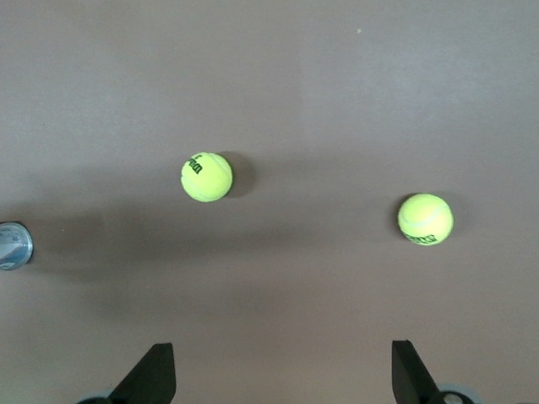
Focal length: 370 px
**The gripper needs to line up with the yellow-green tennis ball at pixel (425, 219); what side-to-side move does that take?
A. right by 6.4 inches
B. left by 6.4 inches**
A. right by 6.4 inches

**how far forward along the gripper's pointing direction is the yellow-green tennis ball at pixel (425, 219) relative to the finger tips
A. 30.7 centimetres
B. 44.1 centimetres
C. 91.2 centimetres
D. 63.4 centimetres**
A. 30.7 centimetres

